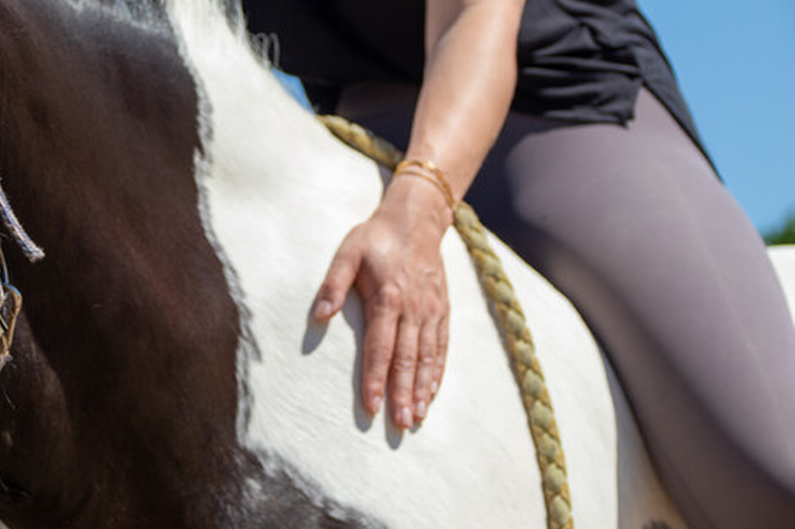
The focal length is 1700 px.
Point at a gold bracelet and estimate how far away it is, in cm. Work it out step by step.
Position in the image: (429, 176)
Edge pixels: (401, 162), (456, 204)
Apparent size = sqrt((456 - 401)^2 + (204 - 162)^2) = 69 px
Actual size: about 5.6 cm
Depth = focal length * actual size / apparent size = 1700 * 5.6 / 69 = 138.0 cm
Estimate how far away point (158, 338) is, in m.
1.327
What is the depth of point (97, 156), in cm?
133.1
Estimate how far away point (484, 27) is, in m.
1.437
